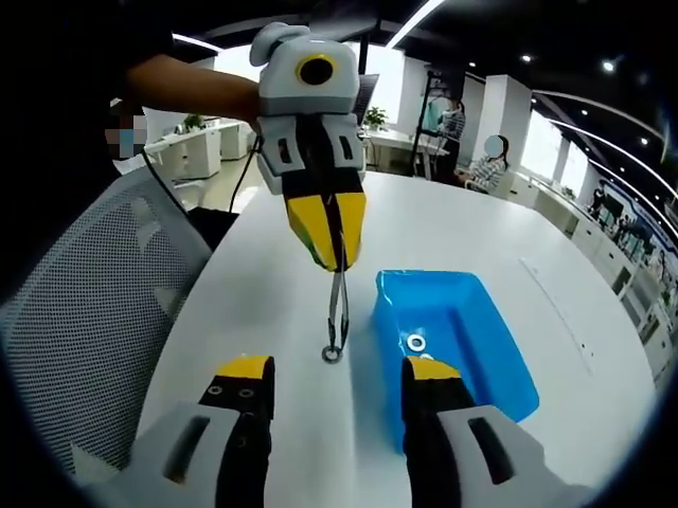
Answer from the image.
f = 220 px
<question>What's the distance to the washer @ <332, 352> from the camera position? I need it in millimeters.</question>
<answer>193 mm, roughly.</answer>
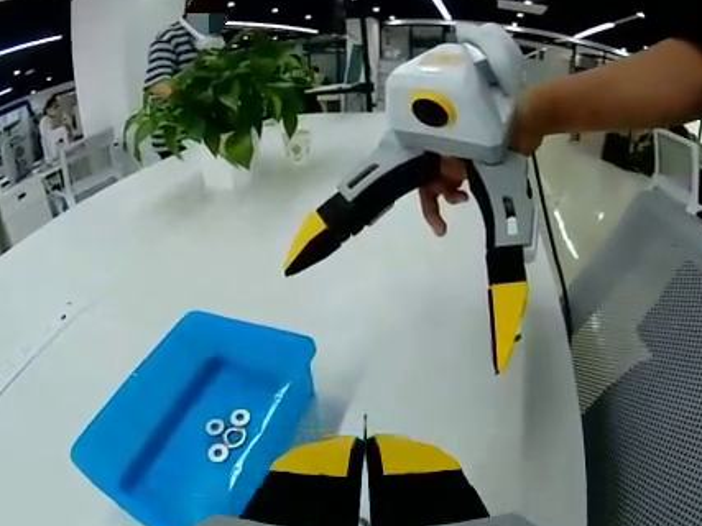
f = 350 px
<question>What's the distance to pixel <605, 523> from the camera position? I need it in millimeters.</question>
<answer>148 mm, roughly.</answer>
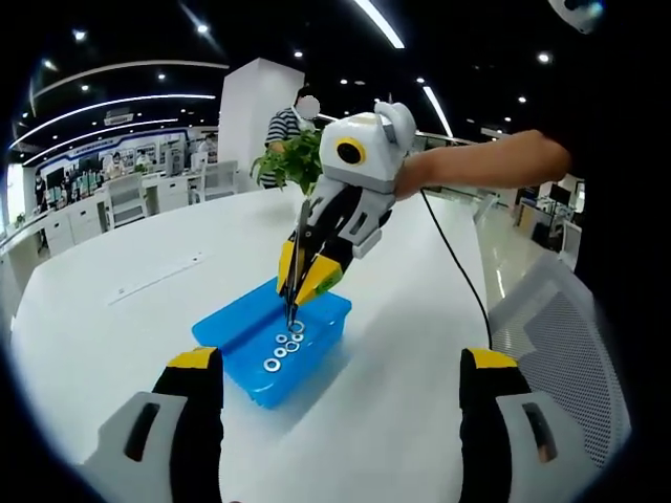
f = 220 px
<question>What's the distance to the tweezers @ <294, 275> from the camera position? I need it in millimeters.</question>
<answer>188 mm, roughly.</answer>
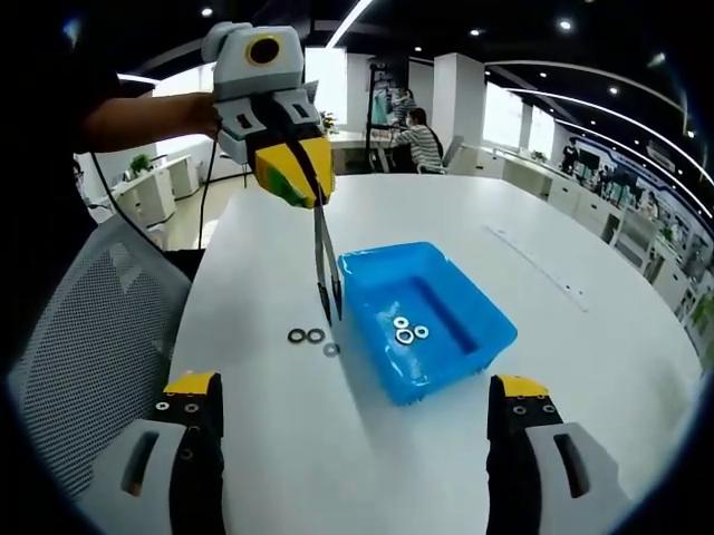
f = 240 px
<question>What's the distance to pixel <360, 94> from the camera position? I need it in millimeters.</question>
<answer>3364 mm, roughly.</answer>
